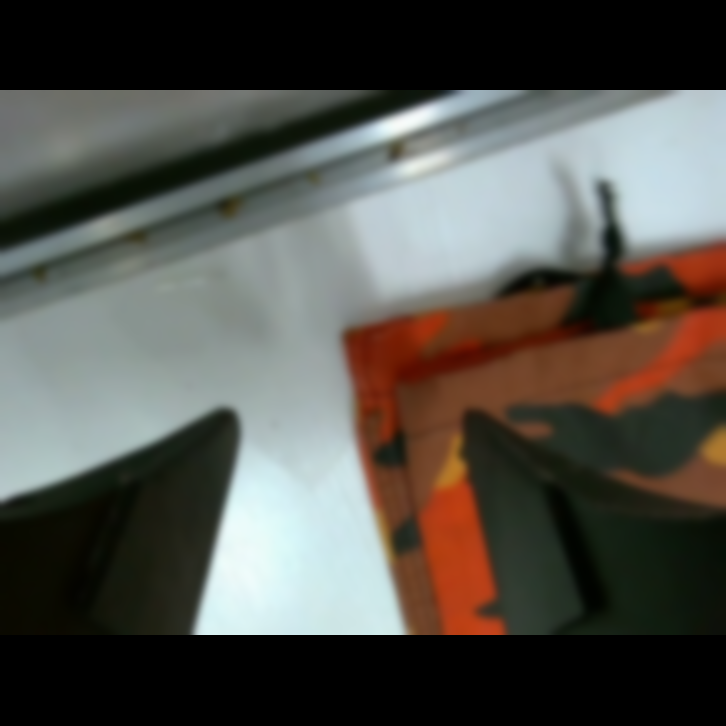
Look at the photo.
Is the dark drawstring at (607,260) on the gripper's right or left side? right
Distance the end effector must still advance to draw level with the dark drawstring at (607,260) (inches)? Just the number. 2.4
